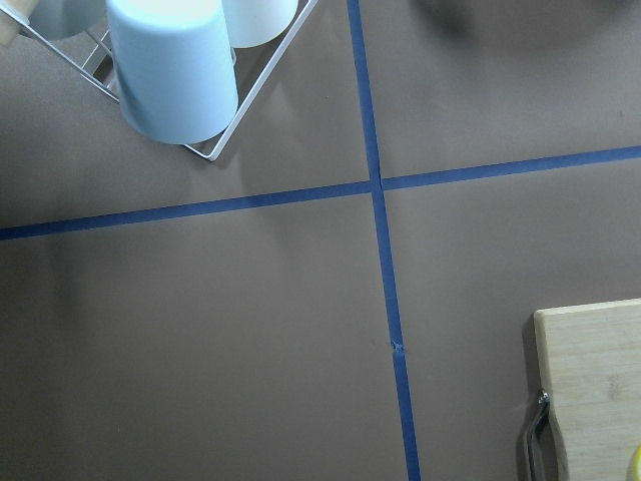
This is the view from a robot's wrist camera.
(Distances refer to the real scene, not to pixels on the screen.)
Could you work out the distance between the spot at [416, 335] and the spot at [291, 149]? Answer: 18 cm.
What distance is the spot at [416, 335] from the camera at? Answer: 38 cm.
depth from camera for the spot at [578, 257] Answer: 38 cm.
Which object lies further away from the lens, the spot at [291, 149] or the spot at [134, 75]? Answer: The spot at [291, 149].
